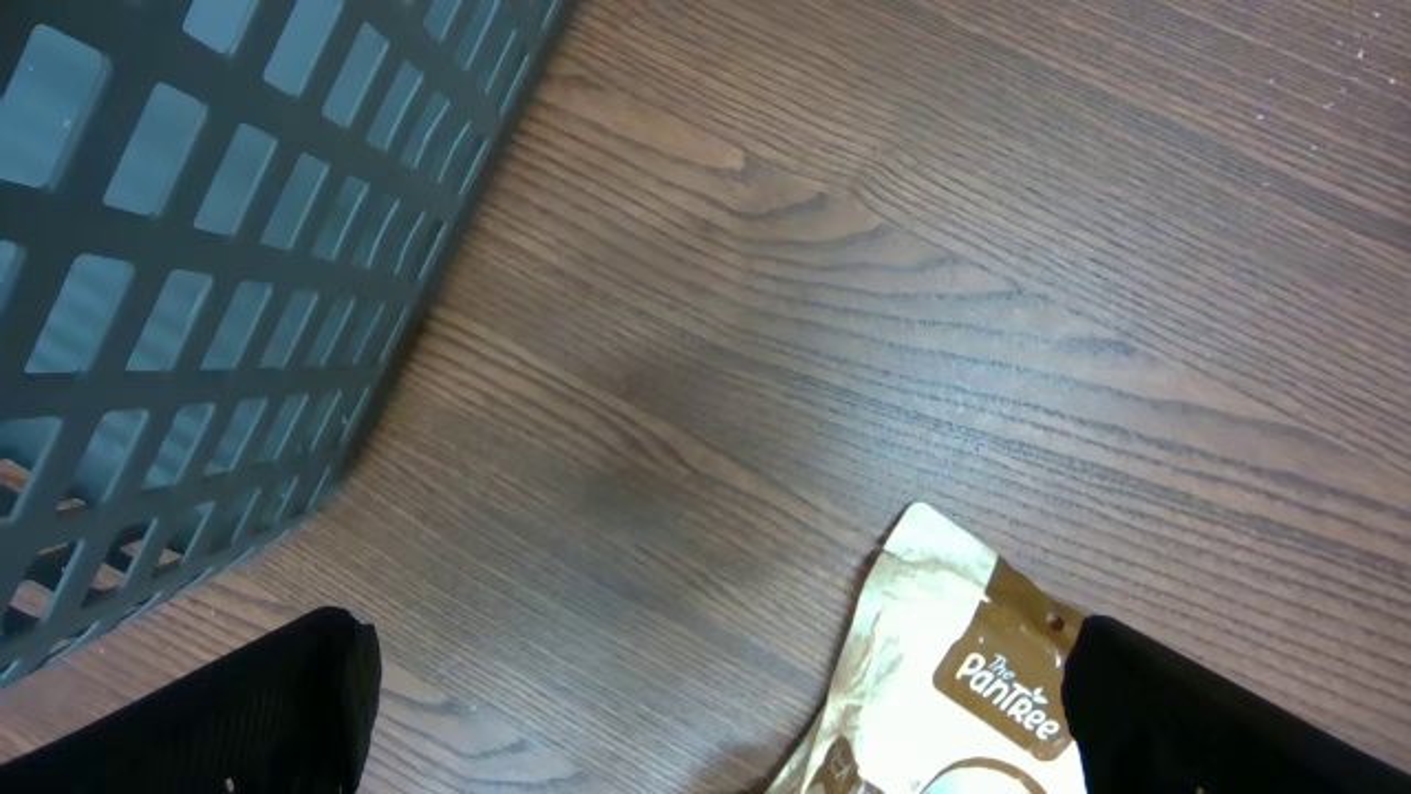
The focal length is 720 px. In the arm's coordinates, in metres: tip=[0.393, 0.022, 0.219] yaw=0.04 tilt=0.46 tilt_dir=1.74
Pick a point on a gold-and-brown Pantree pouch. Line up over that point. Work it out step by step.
Gold-and-brown Pantree pouch: pixel (968, 684)
Spot straight below the gripper: (740, 475)
Gap right in the picture ≈ 0.097 m
Gap up in the picture ≈ -0.084 m
Picture right, in the arm's axes = (cos(yaw), sin(yaw)) = (cos(0.04), sin(0.04)) = (0.999, 0.040)
Picture up, in the arm's axes = (-sin(yaw), cos(yaw)) = (-0.040, 0.999)
Move = gap right × picture right + gap up × picture up = 0.097 × (0.999, 0.040) + (-0.084) × (-0.040, 0.999) = (0.100, -0.080) m
New position = tip + move = (0.393, 0.022) + (0.100, -0.080) = (0.493, -0.058) m
Distance to move = √(0.100² + (-0.080)²) = 0.128 m
Already lined up (within 0.02 m)? 0.128 ≥ 0.02, so no
